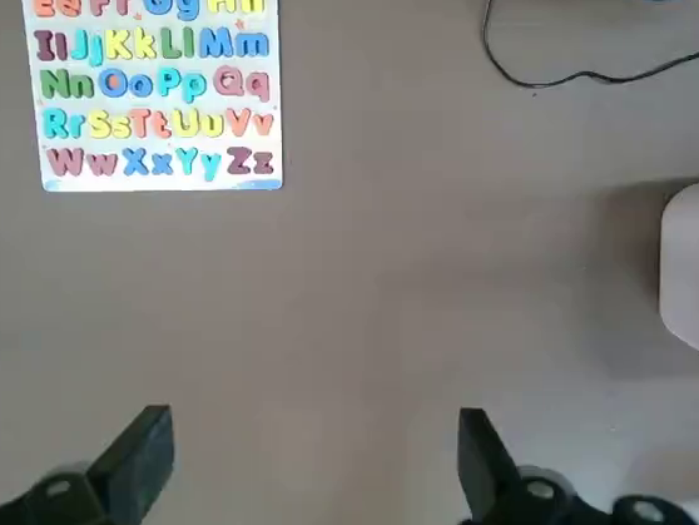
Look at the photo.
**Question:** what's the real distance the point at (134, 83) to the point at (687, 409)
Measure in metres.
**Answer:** I get 0.818 metres.

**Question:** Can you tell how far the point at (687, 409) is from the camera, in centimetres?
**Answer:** Its depth is about 64.6 centimetres.

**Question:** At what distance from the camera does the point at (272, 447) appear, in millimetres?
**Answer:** Looks like 663 millimetres.

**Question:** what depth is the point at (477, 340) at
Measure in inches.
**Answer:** 24.9 inches or so.

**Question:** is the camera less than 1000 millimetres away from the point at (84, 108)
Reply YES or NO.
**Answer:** YES

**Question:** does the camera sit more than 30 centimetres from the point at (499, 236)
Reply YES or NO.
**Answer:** YES

